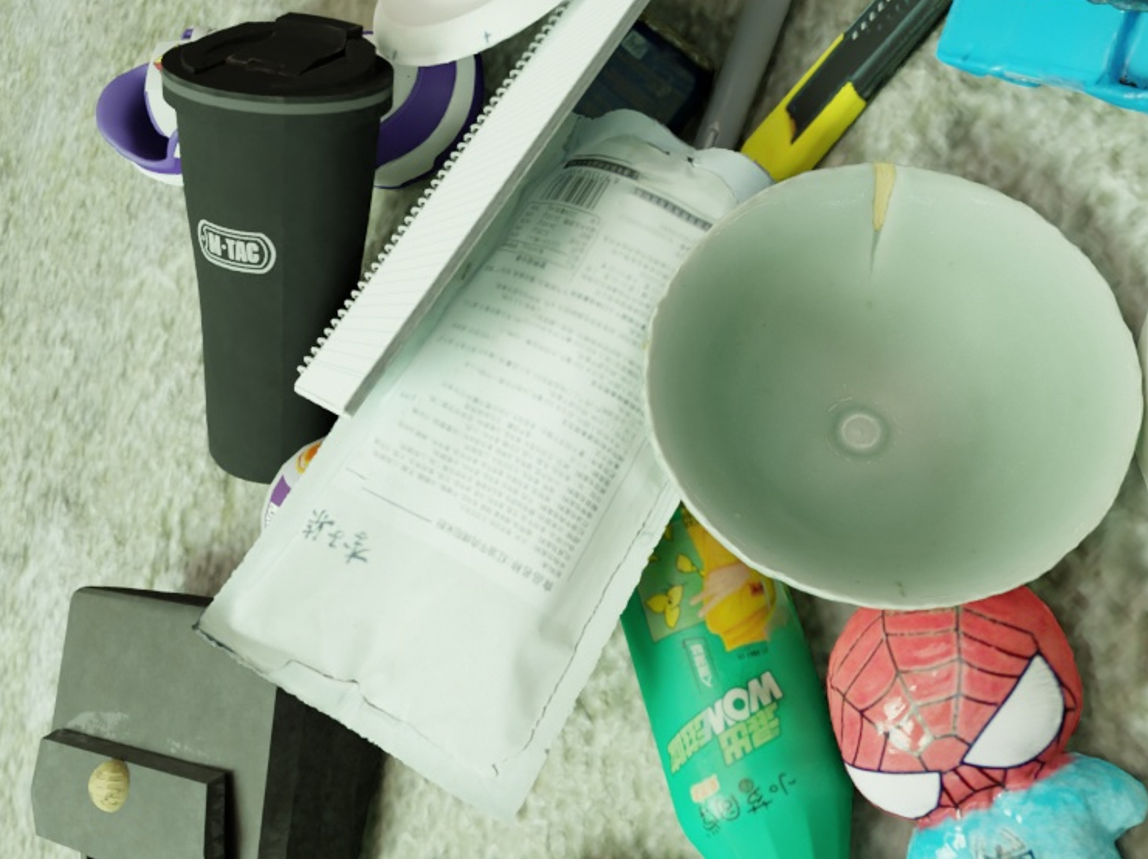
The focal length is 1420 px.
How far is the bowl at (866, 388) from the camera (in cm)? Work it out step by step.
Opposite edges: (647, 385), (1142, 385)
Actual size across the view ≈ 18.2 cm
Size in pixels = 1142 - 647 = 495 px
Depth = focal length * actual size / size in pixels = 1420 * 18.2 / 495 = 52.2 cm
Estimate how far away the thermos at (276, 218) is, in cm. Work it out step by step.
Opposite edges: (213, 30), (270, 477)
Actual size across the view ≈ 22.2 cm
Size in pixels = sqrt((270 - 213)^2 + (477 - 30)^2) = 451 px
Depth = focal length * actual size / size in pixels = 1420 * 22.2 / 451 = 69.9 cm
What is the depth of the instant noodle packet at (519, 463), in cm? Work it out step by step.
Opposite edges: (726, 152), (356, 734)
Actual size across the view ≈ 27.2 cm
Size in pixels = sqrt((726 - 356)^2 + (734 - 152)^2) = 690 px
Depth = focal length * actual size / size in pixels = 1420 * 27.2 / 690 = 56.0 cm
